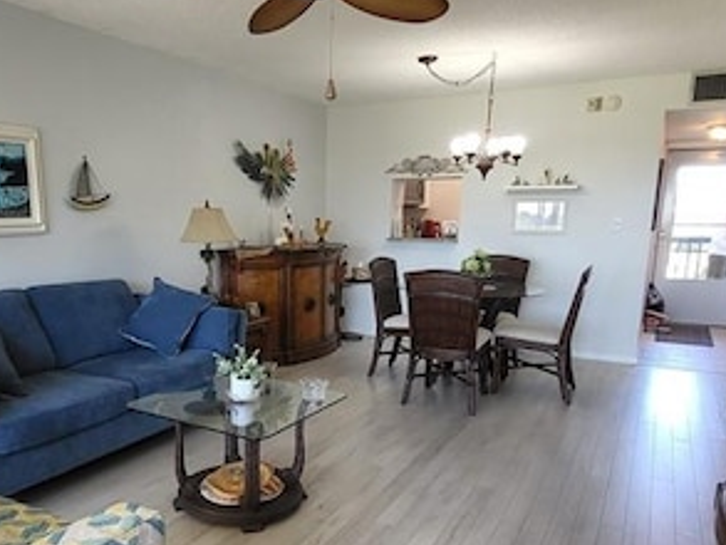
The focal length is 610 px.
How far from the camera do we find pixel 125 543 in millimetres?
1310

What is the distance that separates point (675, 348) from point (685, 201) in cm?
235

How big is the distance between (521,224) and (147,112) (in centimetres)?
361

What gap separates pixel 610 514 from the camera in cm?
286

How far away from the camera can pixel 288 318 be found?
5331 mm

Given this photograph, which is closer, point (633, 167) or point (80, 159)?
point (80, 159)

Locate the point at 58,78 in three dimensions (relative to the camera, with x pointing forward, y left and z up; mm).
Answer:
(3680, 1913, 1188)

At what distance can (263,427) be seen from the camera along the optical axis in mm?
2440

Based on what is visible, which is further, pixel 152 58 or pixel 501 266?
pixel 501 266

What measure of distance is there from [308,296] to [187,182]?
1510 mm

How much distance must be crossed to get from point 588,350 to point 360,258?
8.20 feet

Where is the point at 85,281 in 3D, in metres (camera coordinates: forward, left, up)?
(3.86, 1.88, -0.07)

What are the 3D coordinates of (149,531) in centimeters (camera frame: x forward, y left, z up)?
(140, 54, -65)

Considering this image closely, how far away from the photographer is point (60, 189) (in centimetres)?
371

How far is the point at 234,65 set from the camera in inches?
197

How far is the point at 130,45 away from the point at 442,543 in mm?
3761

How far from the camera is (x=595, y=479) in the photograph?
3.24 m

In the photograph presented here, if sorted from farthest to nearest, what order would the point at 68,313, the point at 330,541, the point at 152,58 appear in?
the point at 152,58 > the point at 68,313 > the point at 330,541

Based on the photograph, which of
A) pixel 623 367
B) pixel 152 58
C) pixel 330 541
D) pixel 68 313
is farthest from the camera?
pixel 623 367

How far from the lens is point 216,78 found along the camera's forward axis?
512cm

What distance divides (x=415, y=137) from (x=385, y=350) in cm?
224

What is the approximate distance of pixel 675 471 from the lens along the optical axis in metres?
3.40

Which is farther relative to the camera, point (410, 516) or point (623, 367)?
point (623, 367)
